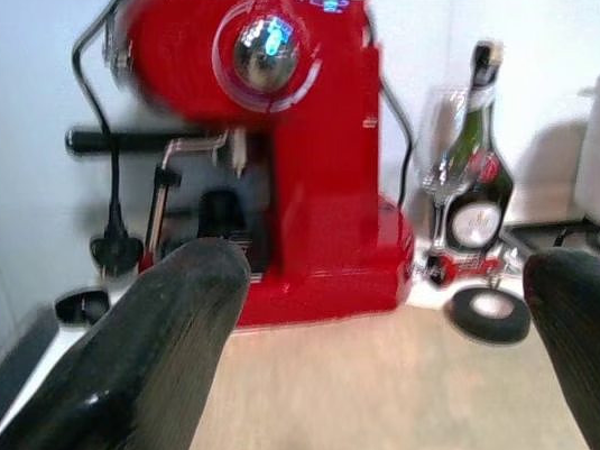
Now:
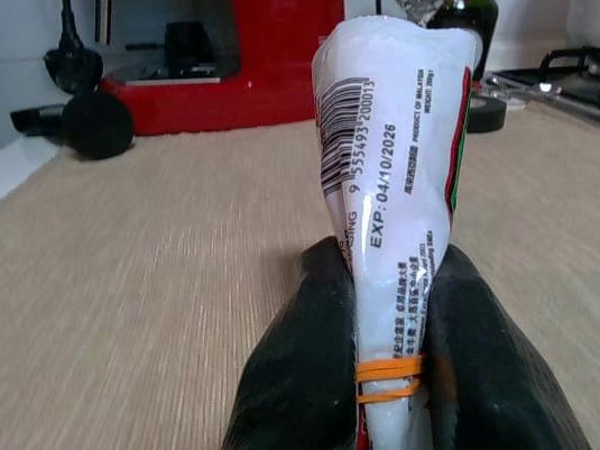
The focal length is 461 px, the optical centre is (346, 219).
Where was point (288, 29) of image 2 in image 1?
[327, 236]
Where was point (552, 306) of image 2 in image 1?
out of view
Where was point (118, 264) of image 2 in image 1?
out of view
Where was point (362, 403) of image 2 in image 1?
out of view
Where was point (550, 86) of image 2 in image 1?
hidden
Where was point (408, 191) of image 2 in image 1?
out of view
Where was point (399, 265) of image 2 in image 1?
out of view
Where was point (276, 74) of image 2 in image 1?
[313, 275]
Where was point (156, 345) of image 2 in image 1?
out of view
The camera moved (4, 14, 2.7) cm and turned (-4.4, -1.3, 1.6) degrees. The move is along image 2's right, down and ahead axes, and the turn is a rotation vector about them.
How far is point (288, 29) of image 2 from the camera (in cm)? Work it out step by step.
Match in image 1: (327, 236)
Lens distortion: small
Corrected for the turn = (327, 236) rotated by (4.4, 1.3, -1.6) degrees = (337, 201)
Parallax in y = 201 - 29 = 172 px
Pixels from centre = 201 - 219 = -18 px
Depth = (focal length · move down - pixels from centre · move ahead) / parallax = (461 · 14 - (-18) · 2.7) / 172 = (6454 - (-48.6)) / 172 = 6502.6 / 172 = 37.8 cm
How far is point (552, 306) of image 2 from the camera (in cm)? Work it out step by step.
Match in image 1: out of view, so can't triangulate
Estimated depth ≈ 16.1 cm
